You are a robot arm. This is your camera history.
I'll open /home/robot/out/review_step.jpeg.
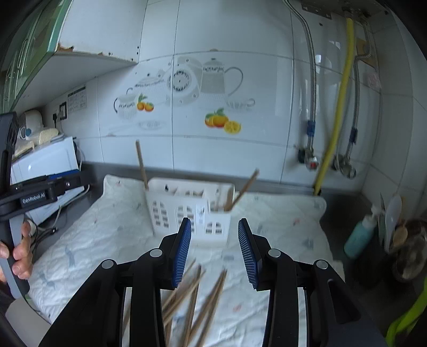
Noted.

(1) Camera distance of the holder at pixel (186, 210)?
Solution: 33.4 cm.
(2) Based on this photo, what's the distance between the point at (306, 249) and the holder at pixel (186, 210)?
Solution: 32.5 cm.
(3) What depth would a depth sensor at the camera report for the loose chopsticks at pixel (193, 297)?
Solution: 25.1 cm.
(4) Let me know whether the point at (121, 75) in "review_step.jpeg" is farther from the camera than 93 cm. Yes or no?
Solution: No.
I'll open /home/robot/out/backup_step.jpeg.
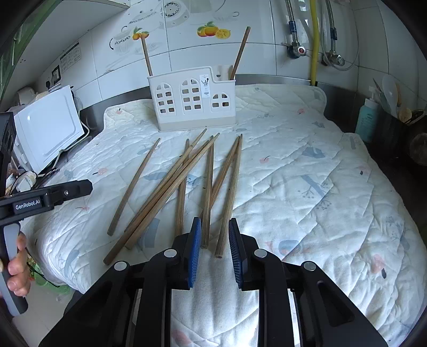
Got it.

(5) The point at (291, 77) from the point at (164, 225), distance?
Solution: 52.0 cm.
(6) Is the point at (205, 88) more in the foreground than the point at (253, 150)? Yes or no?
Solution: No.
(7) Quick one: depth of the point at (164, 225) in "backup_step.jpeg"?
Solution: 16.4 cm.
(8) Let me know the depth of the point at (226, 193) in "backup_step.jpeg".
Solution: 19.3 cm.
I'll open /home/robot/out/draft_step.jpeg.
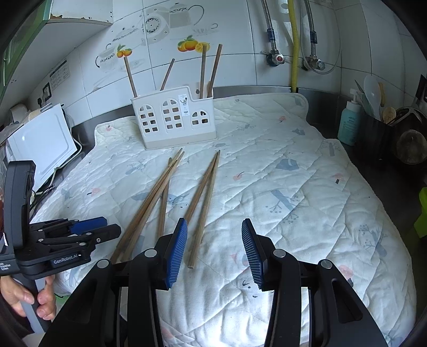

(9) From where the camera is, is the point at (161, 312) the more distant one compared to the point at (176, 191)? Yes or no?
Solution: No.
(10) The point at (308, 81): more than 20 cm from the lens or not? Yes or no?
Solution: Yes.
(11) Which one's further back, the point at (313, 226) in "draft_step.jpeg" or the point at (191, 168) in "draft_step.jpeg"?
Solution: The point at (191, 168) in "draft_step.jpeg".
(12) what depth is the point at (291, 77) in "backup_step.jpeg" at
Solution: 38.8 cm.
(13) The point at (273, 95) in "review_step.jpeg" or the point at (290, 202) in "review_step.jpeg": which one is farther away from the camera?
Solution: The point at (290, 202) in "review_step.jpeg".
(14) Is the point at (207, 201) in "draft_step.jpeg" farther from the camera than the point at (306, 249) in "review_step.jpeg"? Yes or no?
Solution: No.
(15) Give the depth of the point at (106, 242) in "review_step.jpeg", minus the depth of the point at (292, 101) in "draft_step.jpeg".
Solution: -7.6 cm.
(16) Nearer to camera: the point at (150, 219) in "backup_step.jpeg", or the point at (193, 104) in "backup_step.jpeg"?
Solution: The point at (150, 219) in "backup_step.jpeg".
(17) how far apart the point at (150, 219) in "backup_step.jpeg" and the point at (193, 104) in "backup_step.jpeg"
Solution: 27.1 cm.
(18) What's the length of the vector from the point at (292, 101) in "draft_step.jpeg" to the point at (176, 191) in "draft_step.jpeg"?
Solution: 44.0 cm.
